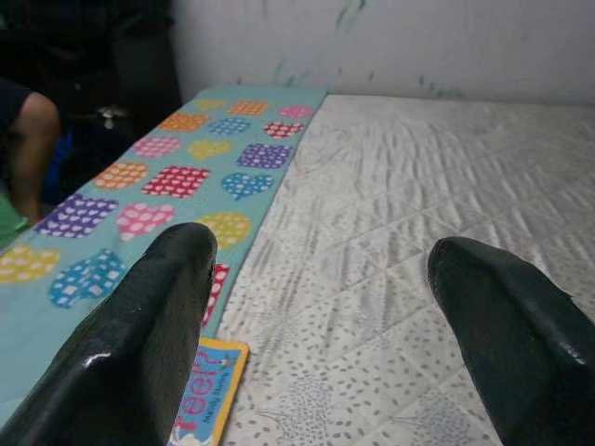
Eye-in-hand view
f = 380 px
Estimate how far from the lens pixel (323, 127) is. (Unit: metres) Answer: 1.200 metres
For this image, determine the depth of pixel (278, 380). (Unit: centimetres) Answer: 49.0 centimetres
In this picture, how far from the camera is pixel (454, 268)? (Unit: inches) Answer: 3.6 inches
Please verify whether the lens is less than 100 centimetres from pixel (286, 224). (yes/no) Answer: Yes
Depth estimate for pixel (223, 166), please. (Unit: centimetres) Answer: 98.9 centimetres
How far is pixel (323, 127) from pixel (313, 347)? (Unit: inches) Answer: 32.5 inches
